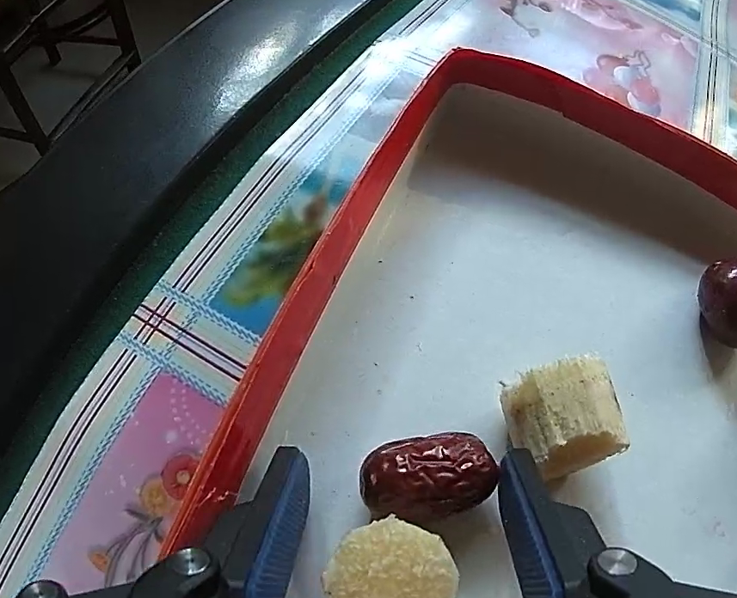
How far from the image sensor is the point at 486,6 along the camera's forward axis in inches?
9.23

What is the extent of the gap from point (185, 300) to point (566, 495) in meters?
0.12

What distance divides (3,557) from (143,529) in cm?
4.9

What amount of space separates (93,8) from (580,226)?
1.72m

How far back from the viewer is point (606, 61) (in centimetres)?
22.1

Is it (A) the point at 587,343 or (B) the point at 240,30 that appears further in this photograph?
(B) the point at 240,30

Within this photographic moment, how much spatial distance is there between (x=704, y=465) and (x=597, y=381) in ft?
0.19

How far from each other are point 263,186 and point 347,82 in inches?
2.43

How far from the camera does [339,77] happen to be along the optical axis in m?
0.20

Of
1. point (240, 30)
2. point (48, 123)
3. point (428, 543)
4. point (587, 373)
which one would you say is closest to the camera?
point (428, 543)

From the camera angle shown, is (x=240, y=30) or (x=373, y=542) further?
(x=240, y=30)

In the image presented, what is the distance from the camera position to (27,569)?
111 millimetres

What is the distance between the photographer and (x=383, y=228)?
16.0cm

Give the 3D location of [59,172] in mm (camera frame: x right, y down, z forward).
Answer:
(-113, -47, 166)

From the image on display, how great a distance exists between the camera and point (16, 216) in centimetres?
15.7

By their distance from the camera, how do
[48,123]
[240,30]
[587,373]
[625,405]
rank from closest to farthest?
[587,373], [625,405], [240,30], [48,123]

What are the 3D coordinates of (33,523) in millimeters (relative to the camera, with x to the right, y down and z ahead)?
(-95, 61, 117)

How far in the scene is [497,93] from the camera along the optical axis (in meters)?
0.17

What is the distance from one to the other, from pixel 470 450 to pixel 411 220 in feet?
0.25

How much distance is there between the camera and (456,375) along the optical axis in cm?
14.2

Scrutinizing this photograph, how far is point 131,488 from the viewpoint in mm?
125

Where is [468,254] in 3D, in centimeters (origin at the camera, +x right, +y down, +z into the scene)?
(3.0, -1.4, 16.0)
